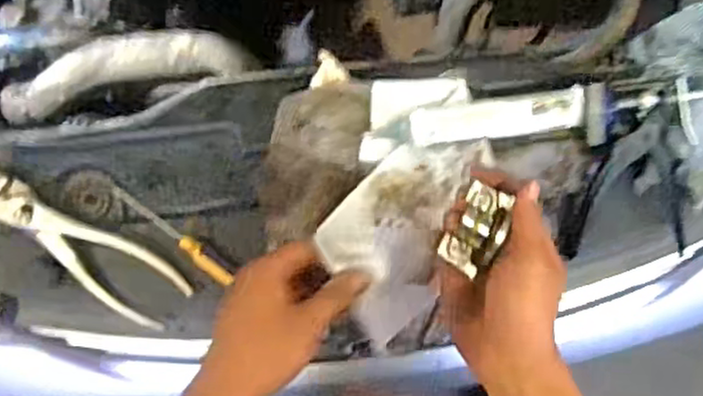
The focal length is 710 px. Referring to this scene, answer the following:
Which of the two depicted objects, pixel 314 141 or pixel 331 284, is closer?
pixel 331 284

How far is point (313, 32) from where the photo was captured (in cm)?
118.0

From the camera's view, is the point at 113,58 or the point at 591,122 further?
the point at 113,58

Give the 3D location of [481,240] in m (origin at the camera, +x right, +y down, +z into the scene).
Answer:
(0.098, 0.032, 0.515)

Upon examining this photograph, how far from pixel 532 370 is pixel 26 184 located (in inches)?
17.93

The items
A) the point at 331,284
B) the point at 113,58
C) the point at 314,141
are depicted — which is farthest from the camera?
the point at 113,58

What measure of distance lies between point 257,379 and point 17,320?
1.017ft

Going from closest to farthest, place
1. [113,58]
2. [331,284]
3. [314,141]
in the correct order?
[331,284] < [314,141] < [113,58]

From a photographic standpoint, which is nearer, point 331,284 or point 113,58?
point 331,284

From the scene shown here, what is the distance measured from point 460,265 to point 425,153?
0.441ft

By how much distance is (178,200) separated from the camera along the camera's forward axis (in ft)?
2.165

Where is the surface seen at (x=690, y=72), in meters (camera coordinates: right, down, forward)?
(0.302, -0.110, 0.612)

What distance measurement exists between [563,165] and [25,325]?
51.7 centimetres

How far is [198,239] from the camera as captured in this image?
2.177ft

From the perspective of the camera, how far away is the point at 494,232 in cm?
51.1

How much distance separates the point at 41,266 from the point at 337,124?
0.301 meters

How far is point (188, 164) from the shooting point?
2.151 ft

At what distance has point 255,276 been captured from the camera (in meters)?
0.516

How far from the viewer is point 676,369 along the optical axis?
1812 mm

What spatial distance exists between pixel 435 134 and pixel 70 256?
34.1 centimetres

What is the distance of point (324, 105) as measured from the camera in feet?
2.051

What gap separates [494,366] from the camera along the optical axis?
46.9 cm

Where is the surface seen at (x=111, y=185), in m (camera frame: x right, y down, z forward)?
(-0.204, -0.007, 0.664)
